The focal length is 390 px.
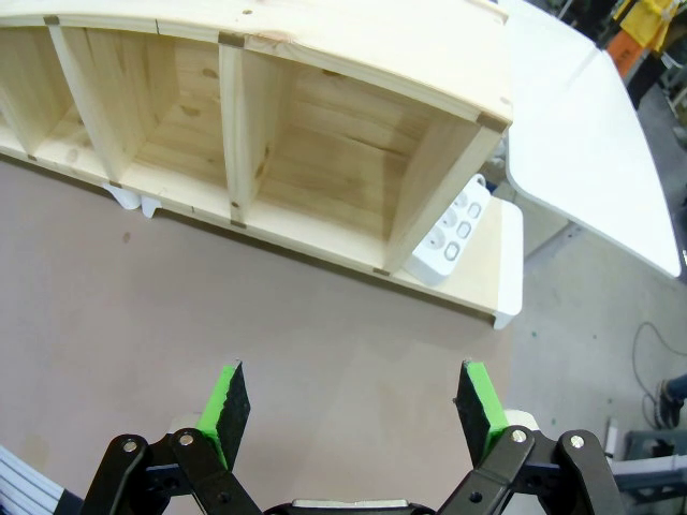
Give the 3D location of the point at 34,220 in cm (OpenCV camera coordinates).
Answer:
(-48.5, -7.0, 46.0)

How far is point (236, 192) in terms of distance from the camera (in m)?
0.406

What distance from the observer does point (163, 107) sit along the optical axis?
490mm

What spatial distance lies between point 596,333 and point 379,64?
1975 millimetres

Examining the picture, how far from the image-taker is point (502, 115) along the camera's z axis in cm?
24.1

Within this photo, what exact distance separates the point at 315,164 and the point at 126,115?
26.2 cm

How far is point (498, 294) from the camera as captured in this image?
52.0 centimetres

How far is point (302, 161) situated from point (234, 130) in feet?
0.662

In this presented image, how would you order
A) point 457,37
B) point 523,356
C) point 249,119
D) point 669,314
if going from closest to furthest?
point 457,37 → point 249,119 → point 523,356 → point 669,314

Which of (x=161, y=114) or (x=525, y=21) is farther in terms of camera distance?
(x=525, y=21)

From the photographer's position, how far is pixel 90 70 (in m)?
0.299

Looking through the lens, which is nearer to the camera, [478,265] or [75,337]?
[75,337]

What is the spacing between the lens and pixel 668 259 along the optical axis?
77.0 centimetres

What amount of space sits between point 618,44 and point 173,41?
127.22 inches

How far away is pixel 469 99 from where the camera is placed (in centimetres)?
23.8

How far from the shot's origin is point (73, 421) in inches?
14.66

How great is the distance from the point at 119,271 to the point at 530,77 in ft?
3.580

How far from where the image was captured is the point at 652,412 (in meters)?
1.575

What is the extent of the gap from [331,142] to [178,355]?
355 mm

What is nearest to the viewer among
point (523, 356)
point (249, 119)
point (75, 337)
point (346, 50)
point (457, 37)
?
point (346, 50)

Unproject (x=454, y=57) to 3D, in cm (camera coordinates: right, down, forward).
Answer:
(8.0, -15.7, 25.7)

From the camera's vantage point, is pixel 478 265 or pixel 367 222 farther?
pixel 478 265

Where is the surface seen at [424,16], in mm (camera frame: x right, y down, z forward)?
(64, -209, 276)
